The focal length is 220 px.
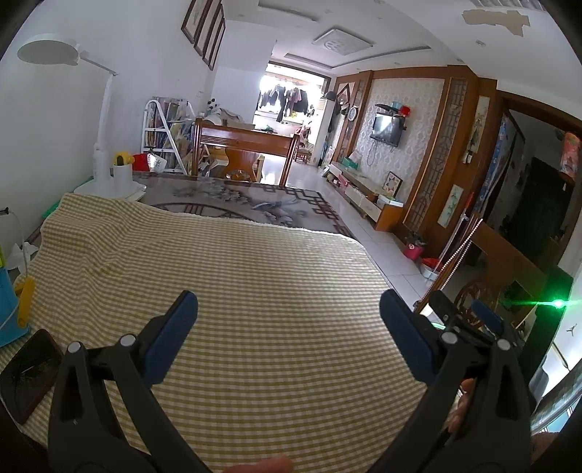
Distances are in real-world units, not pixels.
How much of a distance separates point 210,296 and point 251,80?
376.5 centimetres

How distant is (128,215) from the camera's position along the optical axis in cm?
40.2

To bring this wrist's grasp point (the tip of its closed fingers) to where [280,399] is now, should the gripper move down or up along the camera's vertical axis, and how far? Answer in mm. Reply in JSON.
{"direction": "down", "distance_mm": 166}

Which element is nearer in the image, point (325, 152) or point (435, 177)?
point (435, 177)

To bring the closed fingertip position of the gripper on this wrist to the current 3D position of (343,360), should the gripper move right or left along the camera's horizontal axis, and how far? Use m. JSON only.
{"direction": "right", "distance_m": 0.077}

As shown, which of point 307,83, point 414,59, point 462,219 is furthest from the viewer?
point 307,83

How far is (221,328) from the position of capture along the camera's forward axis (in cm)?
27.7

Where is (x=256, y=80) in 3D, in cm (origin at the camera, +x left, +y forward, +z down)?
(54.5, 309.3, -243.6)

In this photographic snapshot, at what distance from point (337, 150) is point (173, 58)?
395.0 cm

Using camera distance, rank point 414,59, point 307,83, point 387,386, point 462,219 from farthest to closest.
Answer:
point 307,83 > point 414,59 > point 462,219 > point 387,386

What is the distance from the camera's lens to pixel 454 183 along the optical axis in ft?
6.413

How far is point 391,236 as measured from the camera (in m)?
2.662

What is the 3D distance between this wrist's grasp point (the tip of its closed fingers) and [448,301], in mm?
162

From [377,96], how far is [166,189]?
4.018 metres

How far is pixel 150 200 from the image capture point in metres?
0.531

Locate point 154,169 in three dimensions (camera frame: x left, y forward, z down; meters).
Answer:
(0.707, 0.990, -0.306)

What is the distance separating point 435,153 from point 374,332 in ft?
8.703

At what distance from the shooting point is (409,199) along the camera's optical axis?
257.6 cm

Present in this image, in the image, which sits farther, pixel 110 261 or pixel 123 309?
pixel 110 261

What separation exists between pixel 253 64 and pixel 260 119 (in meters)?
2.040

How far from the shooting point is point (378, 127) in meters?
3.253

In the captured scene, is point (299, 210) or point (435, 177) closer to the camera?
point (299, 210)

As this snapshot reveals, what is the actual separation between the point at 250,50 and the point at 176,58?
2.251m

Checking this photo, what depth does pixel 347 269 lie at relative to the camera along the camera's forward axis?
18.63 inches

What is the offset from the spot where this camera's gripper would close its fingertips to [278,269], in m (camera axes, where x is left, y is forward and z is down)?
(0.020, 0.291, 0.044)

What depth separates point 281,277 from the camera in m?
0.405

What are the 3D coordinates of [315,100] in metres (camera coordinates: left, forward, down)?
(-0.644, 4.908, -3.161)
